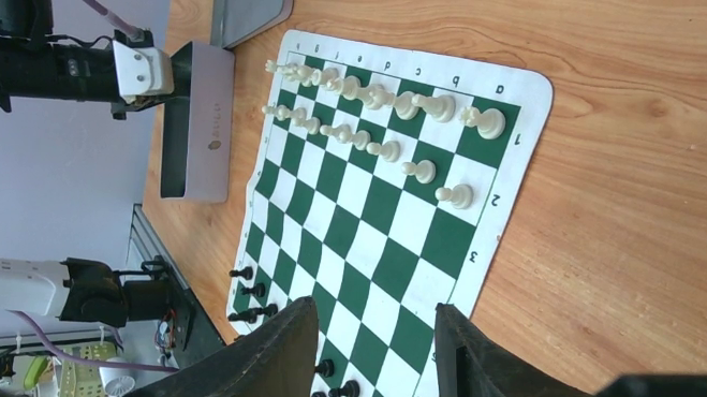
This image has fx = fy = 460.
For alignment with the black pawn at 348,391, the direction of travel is left.
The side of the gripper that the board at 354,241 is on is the left.
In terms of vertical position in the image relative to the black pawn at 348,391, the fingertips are further up.
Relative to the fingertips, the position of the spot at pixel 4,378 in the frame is lower.
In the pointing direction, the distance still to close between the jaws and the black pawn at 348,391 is 0.071 m.
